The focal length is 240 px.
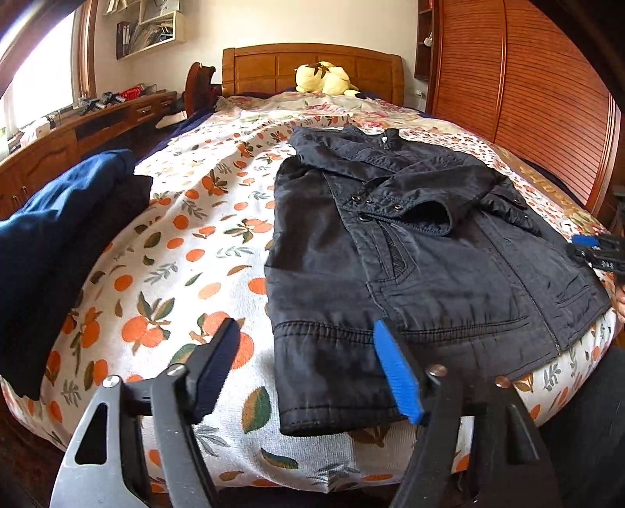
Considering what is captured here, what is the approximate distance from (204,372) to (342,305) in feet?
0.296

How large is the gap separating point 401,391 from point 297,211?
0.192 meters

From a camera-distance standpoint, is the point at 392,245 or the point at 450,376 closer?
the point at 450,376

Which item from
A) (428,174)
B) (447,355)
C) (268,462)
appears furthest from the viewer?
(428,174)

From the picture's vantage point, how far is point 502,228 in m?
0.257

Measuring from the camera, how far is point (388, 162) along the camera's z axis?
0.413 metres

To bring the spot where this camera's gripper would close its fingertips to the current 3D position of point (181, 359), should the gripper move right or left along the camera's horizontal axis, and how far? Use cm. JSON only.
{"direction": "left", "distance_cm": 7.5}

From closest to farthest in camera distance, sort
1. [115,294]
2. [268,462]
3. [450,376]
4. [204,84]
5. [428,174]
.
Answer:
[450,376]
[268,462]
[115,294]
[428,174]
[204,84]

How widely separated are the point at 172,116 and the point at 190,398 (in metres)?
1.720

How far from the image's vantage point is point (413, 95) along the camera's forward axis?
1.591 metres

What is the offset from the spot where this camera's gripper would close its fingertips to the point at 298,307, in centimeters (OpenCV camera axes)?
(-0.4, -1.0, 0.3)

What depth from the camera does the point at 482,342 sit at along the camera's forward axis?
0.119 m

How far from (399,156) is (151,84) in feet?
6.962

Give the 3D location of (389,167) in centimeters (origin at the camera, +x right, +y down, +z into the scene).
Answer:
(15.3, -17.7, 40.4)

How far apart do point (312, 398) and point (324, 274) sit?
8.9 centimetres

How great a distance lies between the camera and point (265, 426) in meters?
0.099

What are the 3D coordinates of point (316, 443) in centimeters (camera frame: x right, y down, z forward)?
(0.5, 8.9, 9.5)

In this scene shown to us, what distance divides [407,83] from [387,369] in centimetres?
231.0

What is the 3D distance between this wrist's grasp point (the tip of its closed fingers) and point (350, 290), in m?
0.040

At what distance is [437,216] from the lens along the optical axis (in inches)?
9.59

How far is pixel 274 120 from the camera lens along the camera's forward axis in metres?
0.799

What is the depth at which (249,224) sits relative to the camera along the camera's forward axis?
0.889 feet

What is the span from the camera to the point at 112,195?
0.726ft

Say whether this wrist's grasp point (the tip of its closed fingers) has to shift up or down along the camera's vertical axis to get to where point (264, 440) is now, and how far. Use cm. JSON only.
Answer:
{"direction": "down", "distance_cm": 5.3}

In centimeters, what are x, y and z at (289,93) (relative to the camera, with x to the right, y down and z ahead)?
(-11.1, -110.1, 127.5)

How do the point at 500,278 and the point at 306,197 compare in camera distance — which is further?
the point at 306,197

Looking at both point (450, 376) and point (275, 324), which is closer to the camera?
point (450, 376)
